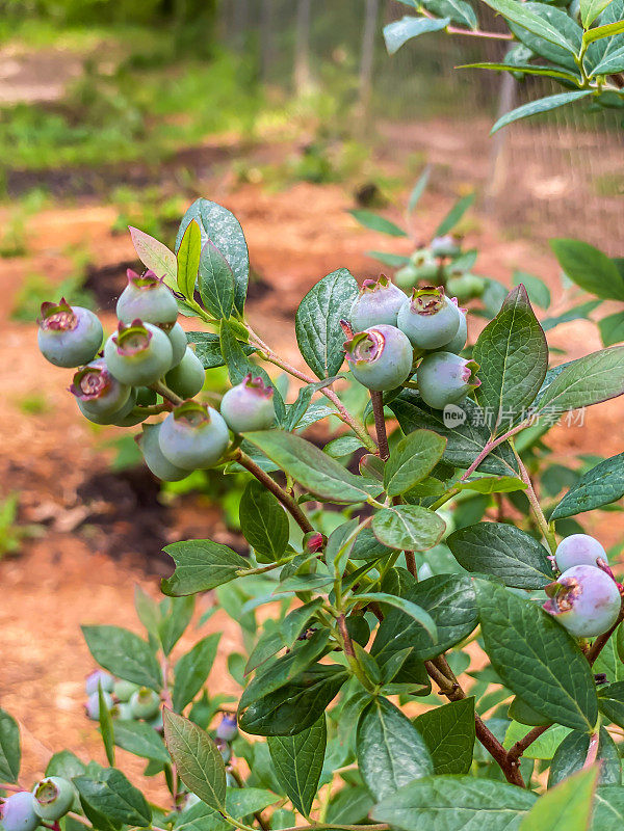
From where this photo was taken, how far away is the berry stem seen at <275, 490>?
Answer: 23.6 centimeters
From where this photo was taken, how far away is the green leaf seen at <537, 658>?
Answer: 22.0 centimeters
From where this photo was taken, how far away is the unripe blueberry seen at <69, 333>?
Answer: 21.8 centimeters
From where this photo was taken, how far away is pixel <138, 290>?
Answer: 21.5 centimeters
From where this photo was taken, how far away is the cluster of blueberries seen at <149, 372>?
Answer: 20.9 centimeters
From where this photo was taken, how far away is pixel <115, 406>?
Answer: 21.5 centimeters
